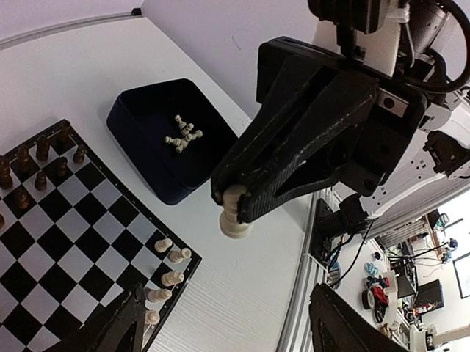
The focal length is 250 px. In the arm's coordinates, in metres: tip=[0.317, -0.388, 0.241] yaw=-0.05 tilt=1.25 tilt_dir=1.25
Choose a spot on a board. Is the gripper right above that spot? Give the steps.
Board: pixel (78, 247)
Going straight down, the gripper lands at: (106, 318)
Gap right in the picture ≈ -0.048 m
Gap up in the picture ≈ 0.070 m
Picture right, in the arm's axes = (cos(yaw), sin(yaw)) = (cos(-0.05), sin(-0.05)) = (0.999, -0.050)
Picture up, in the arm's axes = (-sin(yaw), cos(yaw)) = (0.050, 0.999)
Move = gap right · picture right + gap up · picture up = -0.048 · (0.999, -0.050) + 0.070 · (0.050, 0.999) = (-0.044, 0.072) m
Target = tip + move = (0.317, -0.388) + (-0.044, 0.072) = (0.273, -0.316) m
Length of the move = √((-0.044)² + 0.072²) = 0.084 m
Lined up (within 0.02 m)? 0.084 ≥ 0.02, so no
